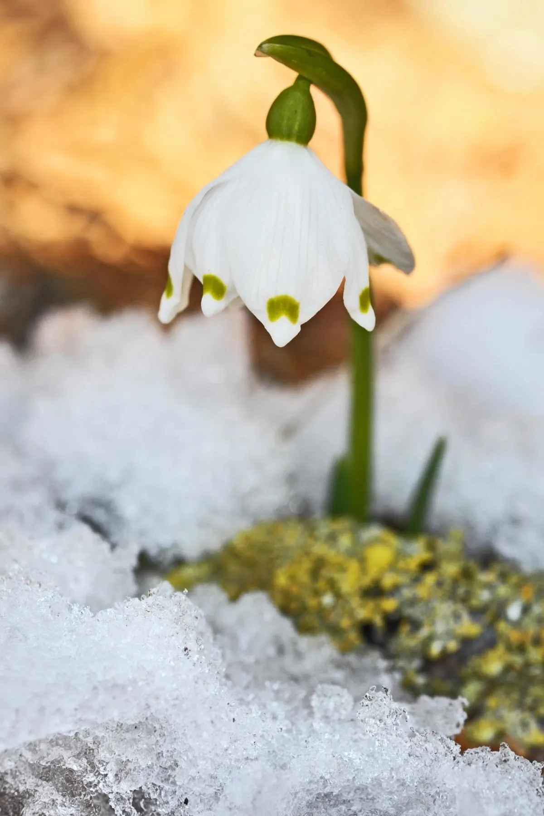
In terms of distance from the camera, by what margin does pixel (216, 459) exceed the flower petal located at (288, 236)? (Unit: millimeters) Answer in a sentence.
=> It's 50 millimetres deeper.
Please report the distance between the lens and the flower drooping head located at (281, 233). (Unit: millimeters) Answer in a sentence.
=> It's 131 millimetres away.
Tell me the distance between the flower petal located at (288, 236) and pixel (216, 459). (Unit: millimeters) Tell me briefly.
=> roughly 58 millimetres
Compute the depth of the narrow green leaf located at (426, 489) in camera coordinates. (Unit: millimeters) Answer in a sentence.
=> It's 169 millimetres away.
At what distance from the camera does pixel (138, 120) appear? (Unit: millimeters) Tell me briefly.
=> 240 millimetres.
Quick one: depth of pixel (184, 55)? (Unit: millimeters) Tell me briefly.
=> 240 millimetres from the camera.
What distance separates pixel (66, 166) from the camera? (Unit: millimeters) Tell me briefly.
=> Close to 238 millimetres.
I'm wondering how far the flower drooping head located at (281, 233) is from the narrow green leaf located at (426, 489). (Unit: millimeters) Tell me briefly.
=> ~53 millimetres
